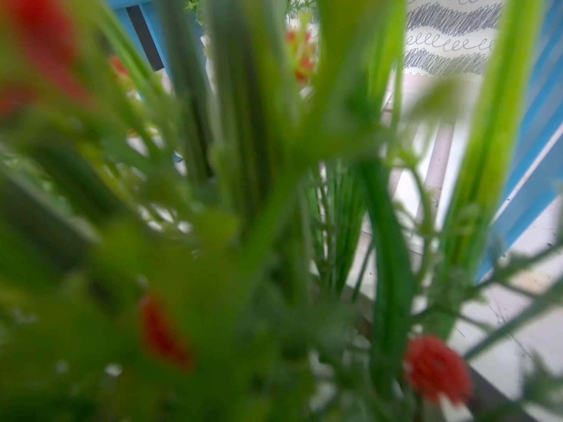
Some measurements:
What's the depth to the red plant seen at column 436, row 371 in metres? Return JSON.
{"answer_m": 0.078}
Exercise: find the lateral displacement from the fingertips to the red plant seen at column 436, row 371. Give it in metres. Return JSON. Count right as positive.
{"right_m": 0.047}
